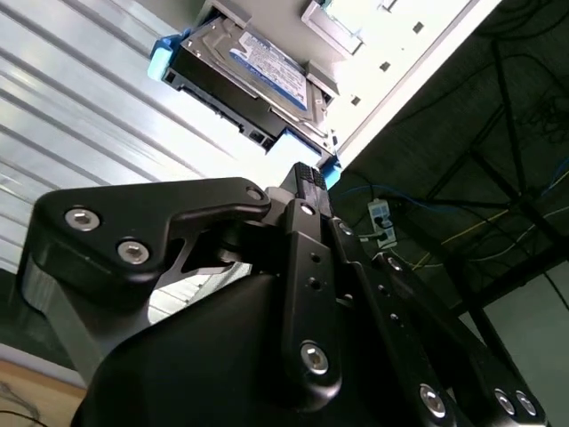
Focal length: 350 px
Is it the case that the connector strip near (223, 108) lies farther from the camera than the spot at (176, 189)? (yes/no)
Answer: yes
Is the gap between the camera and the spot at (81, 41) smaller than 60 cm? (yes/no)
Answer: yes
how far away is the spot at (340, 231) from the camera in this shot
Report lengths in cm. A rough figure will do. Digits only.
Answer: 12
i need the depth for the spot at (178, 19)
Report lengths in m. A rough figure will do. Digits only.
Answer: 0.30
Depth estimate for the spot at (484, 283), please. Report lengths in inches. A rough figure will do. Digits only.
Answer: 62
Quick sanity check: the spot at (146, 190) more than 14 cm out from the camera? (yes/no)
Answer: no
